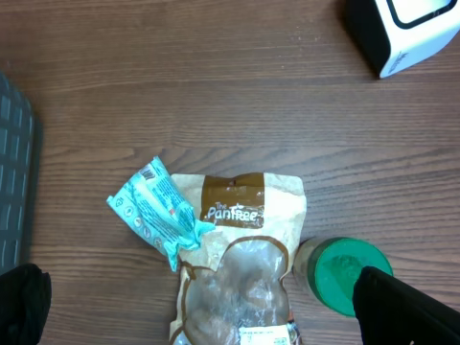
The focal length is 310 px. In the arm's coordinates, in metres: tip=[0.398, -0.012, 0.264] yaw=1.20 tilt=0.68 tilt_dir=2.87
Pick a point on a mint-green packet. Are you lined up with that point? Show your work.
Mint-green packet: at (149, 202)
Going straight down, the gripper lands at: (208, 254)
Offset right in the image ≈ -0.065 m
Offset up in the image ≈ 0.054 m
Image right, in the arm's axes = (cos(yaw), sin(yaw)) = (cos(1.20), sin(1.20)) = (0.362, 0.932)
Image up, in the arm's axes = (-sin(yaw), cos(yaw)) = (-0.932, 0.362)
Move = offset right × image right + offset up × image up = -0.065 × (0.362, 0.932) + 0.054 × (-0.932, 0.362) = (-0.074, -0.041) m
Goal = tip + move = (0.398, -0.012) + (-0.074, -0.041) = (0.324, -0.053) m
Length of the move = √((-0.074)² + (-0.041)²) = 0.085 m
Lined up (within 0.02 m)? 0.085 ≥ 0.02, so no
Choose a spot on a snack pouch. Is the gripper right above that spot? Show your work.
Snack pouch: at (234, 310)
Going straight down, the gripper lands at: (208, 254)
Offset right in the image ≈ 0.025 m
Offset up in the image ≈ -0.054 m
Image right, in the arm's axes = (cos(yaw), sin(yaw)) = (cos(1.20), sin(1.20)) = (0.362, 0.932)
Image up, in the arm's axes = (-sin(yaw), cos(yaw)) = (-0.932, 0.362)
Move = offset right × image right + offset up × image up = 0.025 × (0.362, 0.932) + (-0.054) × (-0.932, 0.362) = (0.059, 0.004) m
Goal = tip + move = (0.398, -0.012) + (0.059, 0.004) = (0.457, -0.008) m
Length of the move = √(0.059² + 0.004²) = 0.059 m
Lined up (within 0.02 m)? 0.059 ≥ 0.02, so no
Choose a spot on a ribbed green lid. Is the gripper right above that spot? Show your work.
Ribbed green lid: at (342, 254)
Going straight down, the gripper lands at: (208, 254)
Offset right in the image ≈ 0.116 m
Offset up in the image ≈ 0.003 m
Image right, in the arm's axes = (cos(yaw), sin(yaw)) = (cos(1.20), sin(1.20)) = (0.362, 0.932)
Image up, in the arm's axes = (-sin(yaw), cos(yaw)) = (-0.932, 0.362)
Move = offset right × image right + offset up × image up = 0.116 × (0.362, 0.932) + 0.003 × (-0.932, 0.362) = (0.039, 0.109) m
Goal = tip + move = (0.398, -0.012) + (0.039, 0.109) = (0.437, 0.097) m
Length of the move = √(0.039² + 0.109²) = 0.116 m
Lined up (within 0.02 m)? 0.116 ≥ 0.02, so no
